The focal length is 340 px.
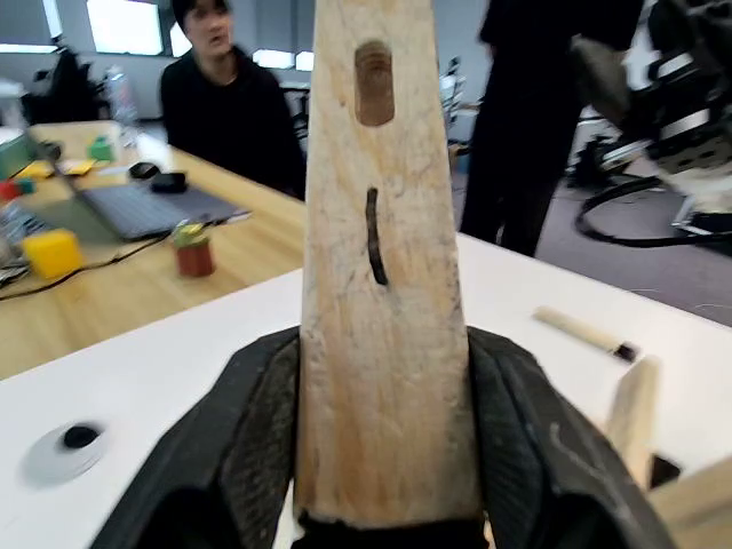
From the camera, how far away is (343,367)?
0.078 metres

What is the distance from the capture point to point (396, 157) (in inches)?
3.60

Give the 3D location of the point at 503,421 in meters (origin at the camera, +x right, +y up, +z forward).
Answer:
(0.023, -0.022, 0.063)

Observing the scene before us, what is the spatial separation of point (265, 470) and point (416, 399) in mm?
33

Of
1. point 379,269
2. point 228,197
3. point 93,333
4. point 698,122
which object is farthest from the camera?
point 228,197

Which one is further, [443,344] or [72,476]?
[72,476]

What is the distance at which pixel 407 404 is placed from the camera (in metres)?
0.076

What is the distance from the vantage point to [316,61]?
0.322 ft

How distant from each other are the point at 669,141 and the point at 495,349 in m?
0.217

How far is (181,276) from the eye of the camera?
532mm

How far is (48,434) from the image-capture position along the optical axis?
0.283 metres

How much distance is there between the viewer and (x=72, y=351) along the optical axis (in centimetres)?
38.7

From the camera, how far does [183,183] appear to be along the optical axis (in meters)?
0.826

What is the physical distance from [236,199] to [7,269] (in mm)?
434

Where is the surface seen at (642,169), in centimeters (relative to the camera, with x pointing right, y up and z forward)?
(16.4, 8.2, 21.5)

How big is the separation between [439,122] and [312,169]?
0.037 m

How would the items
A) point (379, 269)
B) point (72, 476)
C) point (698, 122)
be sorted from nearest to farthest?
point (379, 269) → point (698, 122) → point (72, 476)

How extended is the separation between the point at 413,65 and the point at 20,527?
1.168 ft

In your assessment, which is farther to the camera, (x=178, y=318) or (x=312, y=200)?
(x=178, y=318)

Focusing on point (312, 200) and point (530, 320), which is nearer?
point (312, 200)

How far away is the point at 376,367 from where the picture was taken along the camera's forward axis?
0.255ft

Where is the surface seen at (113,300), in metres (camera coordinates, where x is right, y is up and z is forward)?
(-0.356, 0.003, 0.468)

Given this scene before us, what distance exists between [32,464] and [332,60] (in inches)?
14.04
